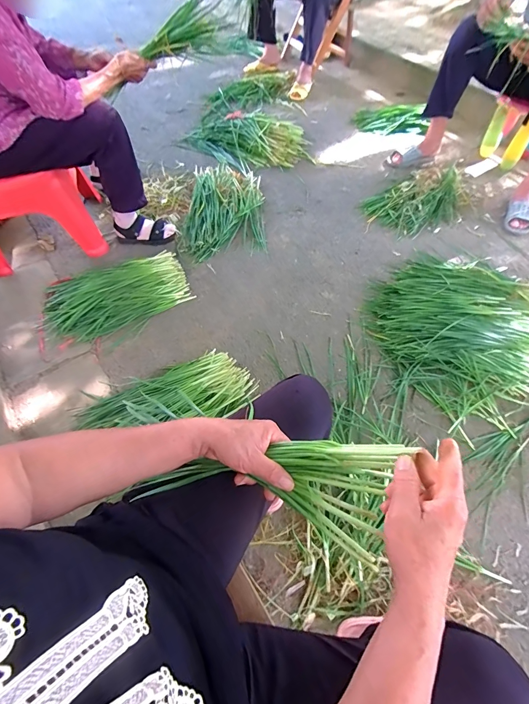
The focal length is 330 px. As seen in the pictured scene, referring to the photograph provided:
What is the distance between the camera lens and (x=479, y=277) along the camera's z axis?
111.0 centimetres

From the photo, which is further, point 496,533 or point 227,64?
point 227,64

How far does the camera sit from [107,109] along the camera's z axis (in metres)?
0.895

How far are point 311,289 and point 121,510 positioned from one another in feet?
3.018

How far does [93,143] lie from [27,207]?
319 mm

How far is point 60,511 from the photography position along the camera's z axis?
32.8 cm

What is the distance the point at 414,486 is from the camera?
0.291 metres

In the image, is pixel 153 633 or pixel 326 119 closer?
pixel 153 633

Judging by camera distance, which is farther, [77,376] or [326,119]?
[326,119]

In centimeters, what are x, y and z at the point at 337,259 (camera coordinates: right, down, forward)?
(27.3, -34.7, 122.9)

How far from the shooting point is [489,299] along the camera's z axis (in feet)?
3.345

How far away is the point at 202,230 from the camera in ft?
4.113

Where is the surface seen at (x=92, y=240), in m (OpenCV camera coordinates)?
(-0.621, -0.405, 1.184)

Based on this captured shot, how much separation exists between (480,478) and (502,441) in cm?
12.6

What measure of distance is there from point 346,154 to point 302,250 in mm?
721

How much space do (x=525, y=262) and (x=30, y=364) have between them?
1758mm

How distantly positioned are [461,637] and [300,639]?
0.182m

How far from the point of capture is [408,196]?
1.354 meters

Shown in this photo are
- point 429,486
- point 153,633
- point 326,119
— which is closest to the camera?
point 153,633

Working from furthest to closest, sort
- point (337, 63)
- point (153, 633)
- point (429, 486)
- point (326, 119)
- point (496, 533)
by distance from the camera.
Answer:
point (337, 63) → point (326, 119) → point (496, 533) → point (429, 486) → point (153, 633)

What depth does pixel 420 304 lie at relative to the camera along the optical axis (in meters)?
1.054

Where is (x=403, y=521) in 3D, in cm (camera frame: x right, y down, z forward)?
(11.7, 14.2, 27.4)

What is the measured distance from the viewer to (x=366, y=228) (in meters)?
1.307
